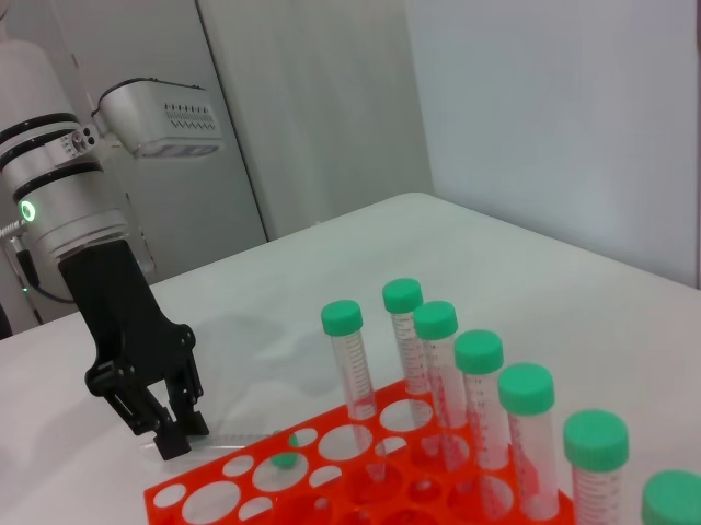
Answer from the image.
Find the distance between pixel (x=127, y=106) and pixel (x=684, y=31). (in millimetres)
385

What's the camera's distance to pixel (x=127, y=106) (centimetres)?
37.2

